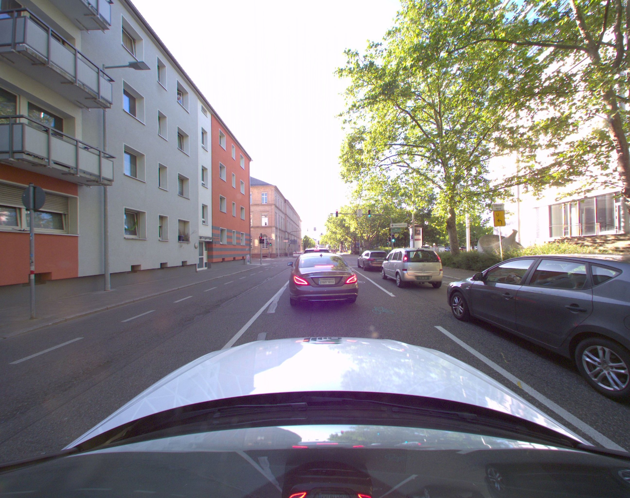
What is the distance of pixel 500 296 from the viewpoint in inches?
154

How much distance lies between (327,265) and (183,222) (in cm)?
1259

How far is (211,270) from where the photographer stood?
18.2 metres

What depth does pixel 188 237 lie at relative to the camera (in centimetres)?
1507

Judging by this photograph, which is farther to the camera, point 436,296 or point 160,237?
point 160,237

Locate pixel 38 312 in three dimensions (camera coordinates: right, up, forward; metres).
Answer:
(-6.88, -1.56, 5.78)

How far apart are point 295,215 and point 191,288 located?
2643 inches

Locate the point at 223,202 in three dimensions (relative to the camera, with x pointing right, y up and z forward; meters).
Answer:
(-8.56, 3.91, 20.93)

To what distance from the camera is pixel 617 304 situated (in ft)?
7.71

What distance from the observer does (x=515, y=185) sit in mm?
16343

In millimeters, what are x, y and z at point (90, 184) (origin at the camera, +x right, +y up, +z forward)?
(-8109, 2193, 8338)

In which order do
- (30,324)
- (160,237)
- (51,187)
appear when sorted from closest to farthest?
(30,324) < (51,187) < (160,237)

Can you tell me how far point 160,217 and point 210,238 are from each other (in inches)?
174

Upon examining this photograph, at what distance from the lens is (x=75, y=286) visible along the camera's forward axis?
8.31 metres

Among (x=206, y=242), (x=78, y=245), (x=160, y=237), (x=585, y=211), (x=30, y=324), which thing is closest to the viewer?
(x=30, y=324)

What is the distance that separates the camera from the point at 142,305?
720 cm

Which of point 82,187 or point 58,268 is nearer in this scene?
point 58,268

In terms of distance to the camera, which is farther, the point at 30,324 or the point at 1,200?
the point at 1,200

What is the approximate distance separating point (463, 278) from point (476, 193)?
14706mm

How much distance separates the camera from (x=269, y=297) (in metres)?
7.66

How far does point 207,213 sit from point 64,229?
971 cm

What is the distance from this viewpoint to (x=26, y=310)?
628 cm

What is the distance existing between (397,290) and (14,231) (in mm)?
11650
